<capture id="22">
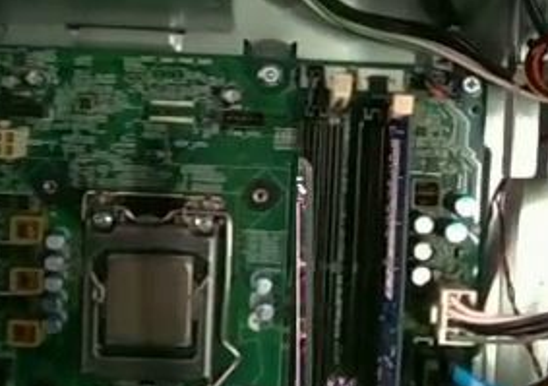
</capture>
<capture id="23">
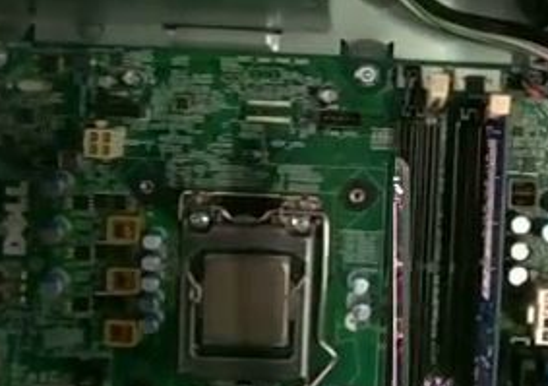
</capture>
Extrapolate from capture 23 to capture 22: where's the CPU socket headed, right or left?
Left.
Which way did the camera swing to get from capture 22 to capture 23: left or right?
Left.
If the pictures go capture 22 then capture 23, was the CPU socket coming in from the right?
No.
